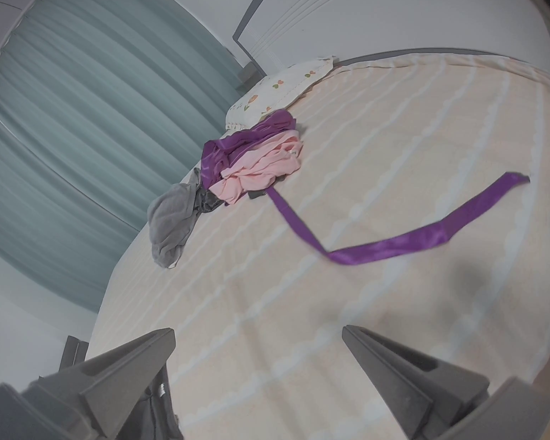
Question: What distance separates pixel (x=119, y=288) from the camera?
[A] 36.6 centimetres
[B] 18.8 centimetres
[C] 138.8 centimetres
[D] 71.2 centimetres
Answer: D

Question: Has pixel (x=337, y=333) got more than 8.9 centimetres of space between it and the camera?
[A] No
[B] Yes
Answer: B

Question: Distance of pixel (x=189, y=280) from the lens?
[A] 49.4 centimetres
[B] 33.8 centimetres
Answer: B

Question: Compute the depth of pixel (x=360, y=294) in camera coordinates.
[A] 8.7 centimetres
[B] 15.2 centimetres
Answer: B

